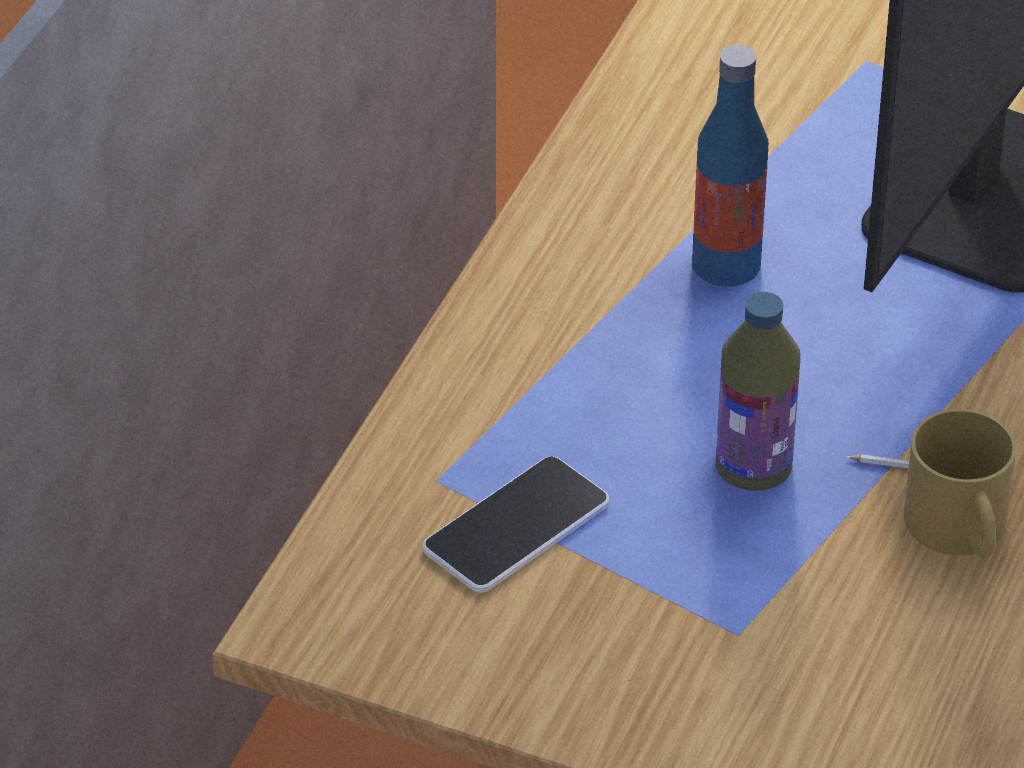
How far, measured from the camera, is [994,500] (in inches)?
120.86

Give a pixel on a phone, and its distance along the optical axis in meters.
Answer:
(515, 524), 3.113 meters

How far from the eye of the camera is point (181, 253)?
3.326 m

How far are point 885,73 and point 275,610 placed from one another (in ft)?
2.101

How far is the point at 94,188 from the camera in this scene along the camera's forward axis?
10.211 ft

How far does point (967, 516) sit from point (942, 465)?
0.273 ft

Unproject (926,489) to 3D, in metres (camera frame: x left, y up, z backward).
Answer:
(-0.330, -0.084, -3.069)

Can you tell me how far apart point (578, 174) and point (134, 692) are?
0.622 meters

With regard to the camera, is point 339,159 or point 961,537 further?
point 339,159

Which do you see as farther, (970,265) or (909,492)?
(970,265)

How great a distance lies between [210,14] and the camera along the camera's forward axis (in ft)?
10.625

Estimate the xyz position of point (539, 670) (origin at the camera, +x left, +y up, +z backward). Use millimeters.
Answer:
(-21, -224, -3011)

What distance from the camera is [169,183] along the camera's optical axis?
325.7cm

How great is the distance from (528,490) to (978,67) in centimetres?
52.2

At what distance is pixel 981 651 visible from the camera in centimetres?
302.7

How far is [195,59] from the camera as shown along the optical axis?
127.37 inches

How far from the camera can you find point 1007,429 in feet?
10.131
